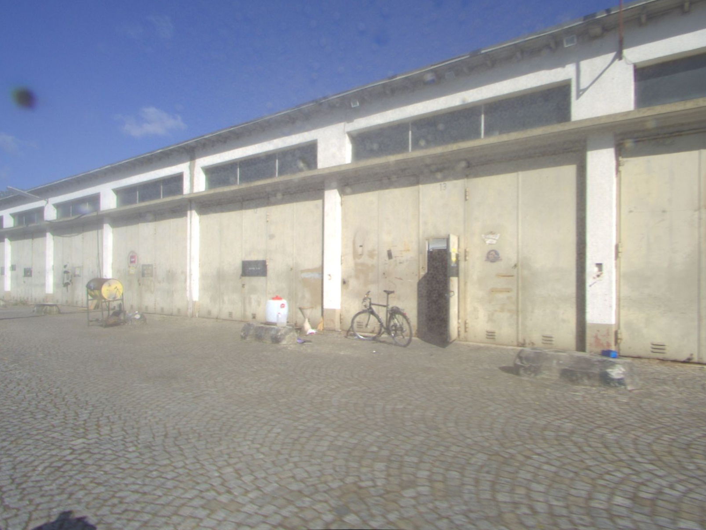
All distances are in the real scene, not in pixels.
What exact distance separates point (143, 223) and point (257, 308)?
23.4 ft

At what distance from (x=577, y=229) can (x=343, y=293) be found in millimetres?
5450

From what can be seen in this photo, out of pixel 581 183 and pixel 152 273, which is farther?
pixel 152 273

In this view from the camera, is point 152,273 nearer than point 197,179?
No

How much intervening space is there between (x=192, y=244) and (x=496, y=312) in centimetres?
1027

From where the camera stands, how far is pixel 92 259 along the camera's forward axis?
19.1 m

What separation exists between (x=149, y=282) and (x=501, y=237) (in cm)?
1321

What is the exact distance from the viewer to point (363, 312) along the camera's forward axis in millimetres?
9495

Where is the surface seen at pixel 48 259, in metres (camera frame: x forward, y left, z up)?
(21.74, 15.29, 0.26)

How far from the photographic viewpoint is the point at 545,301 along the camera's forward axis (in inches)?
320

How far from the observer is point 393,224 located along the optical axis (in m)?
10.1

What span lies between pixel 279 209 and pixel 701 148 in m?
9.35

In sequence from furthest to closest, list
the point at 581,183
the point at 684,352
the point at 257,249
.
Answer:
the point at 257,249 → the point at 581,183 → the point at 684,352

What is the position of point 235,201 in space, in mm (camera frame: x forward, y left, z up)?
(13463, 3642, 1884)

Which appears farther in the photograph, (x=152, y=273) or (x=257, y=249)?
(x=152, y=273)

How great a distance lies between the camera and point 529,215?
328 inches

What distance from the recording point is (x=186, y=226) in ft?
49.4

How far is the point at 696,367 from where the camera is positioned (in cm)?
668

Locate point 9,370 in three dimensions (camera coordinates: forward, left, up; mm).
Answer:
(6791, 5405, -1592)

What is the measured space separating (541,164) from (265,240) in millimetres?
7625

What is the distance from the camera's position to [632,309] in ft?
24.0

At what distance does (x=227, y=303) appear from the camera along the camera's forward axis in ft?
44.7

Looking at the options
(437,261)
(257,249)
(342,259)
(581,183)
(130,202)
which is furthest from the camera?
(130,202)
